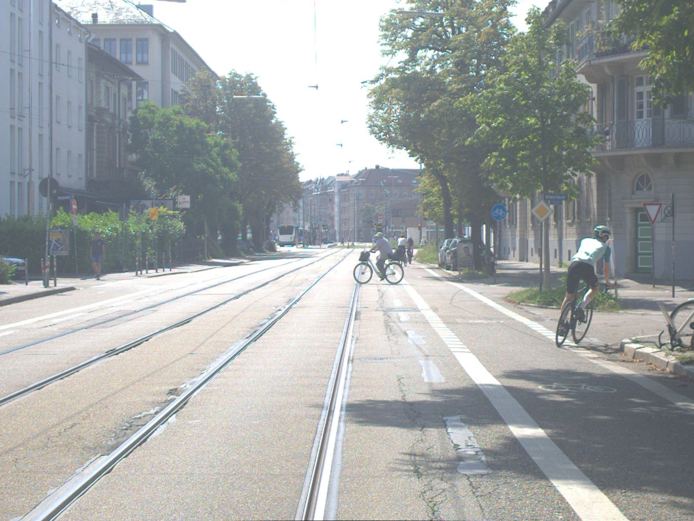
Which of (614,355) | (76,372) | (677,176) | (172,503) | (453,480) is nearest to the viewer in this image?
(172,503)

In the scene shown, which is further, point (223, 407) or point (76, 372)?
point (76, 372)

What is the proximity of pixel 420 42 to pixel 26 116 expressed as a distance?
886 inches

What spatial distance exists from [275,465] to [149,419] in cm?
296

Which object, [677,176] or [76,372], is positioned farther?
[677,176]

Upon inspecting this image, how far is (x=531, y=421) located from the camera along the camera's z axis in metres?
12.3

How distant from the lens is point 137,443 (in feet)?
36.2

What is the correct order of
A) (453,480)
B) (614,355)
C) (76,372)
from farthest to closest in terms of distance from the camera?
(614,355), (76,372), (453,480)

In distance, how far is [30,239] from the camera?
6056 centimetres

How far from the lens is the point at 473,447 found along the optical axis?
35.3 feet

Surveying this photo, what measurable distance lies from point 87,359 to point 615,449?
9272 millimetres

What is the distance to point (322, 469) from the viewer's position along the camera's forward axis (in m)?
9.86

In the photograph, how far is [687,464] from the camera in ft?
33.7

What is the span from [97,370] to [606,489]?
9418mm

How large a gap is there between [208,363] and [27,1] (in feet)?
189

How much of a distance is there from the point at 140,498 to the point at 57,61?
2864 inches

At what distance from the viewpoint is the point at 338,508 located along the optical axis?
8.24 metres

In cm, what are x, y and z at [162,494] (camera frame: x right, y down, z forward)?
(-108, 136, 870)

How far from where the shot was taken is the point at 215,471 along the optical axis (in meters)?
9.61

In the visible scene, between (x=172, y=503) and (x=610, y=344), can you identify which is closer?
(x=172, y=503)

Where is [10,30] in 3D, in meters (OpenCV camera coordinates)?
(-15.50, -10.52, 68.28)

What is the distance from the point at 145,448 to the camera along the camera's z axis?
10958 mm

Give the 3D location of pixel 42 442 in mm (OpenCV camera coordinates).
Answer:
(-2235, 1326, 10902)
